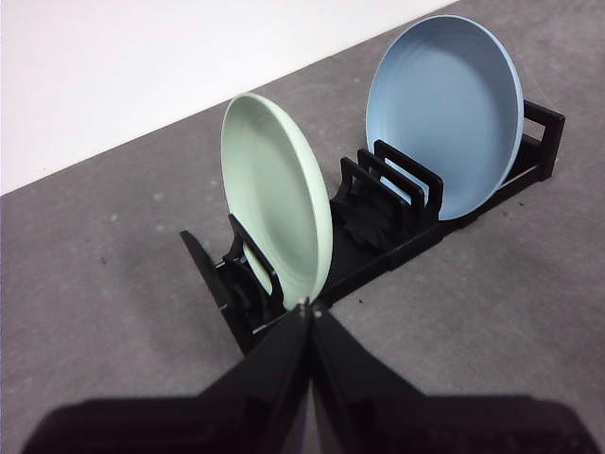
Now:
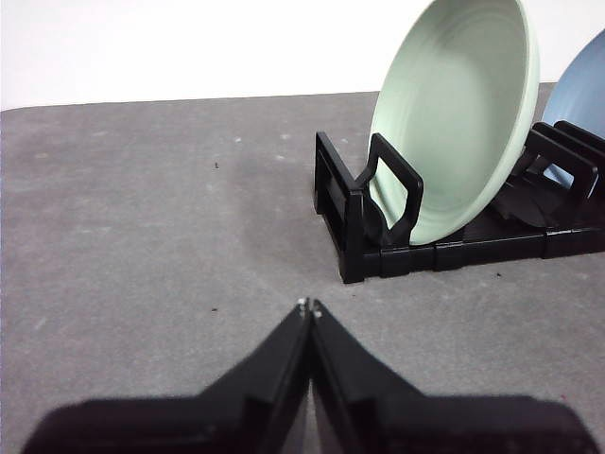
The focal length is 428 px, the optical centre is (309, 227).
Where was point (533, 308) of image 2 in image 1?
[388, 327]
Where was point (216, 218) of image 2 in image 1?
[123, 328]
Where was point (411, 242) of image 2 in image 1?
[287, 307]
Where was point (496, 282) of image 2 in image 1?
[359, 310]
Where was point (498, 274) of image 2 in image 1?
[360, 301]
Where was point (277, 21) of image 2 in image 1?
[104, 71]
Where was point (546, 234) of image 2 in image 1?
[386, 255]
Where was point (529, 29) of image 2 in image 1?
[305, 160]
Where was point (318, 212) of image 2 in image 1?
[208, 289]
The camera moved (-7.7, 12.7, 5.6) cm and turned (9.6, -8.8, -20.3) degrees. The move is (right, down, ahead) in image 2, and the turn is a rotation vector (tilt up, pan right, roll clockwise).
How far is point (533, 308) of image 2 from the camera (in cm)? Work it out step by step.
Same point in image 1: (388, 327)
Lens distortion: small
Corrected for the turn = (388, 327) rotated by (-9.6, 8.8, 20.3) degrees = (407, 446)
Disparity in y = 446 − 308 = 138 px
Pixels from centre = 446 − 227 = 219 px
Depth = (focal length × move down − pixels from centre × move ahead) ÷ disparity = (428 × 12.7 − 219 × 5.6) ÷ 138 = (5435.6 − 1226.4) ÷ 138 = 4209.2 ÷ 138 = 30.5 cm
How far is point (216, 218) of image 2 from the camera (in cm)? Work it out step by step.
Same point in image 1: (123, 328)
Lens distortion: small
Corrected for the turn = (123, 328) rotated by (-9.6, 8.8, 20.3) degrees = (155, 338)
Disparity in y = 338 − 218 = 120 px
Pixels from centre = 338 − 227 = 111 px
Depth = (focal length × move down − pixels from centre × move ahead) ÷ disparity = (428 × 12.7 − 111 × 5.6) ÷ 120 = (5435.6 − 621.6) ÷ 120 = 4814 ÷ 120 = 40.1 cm
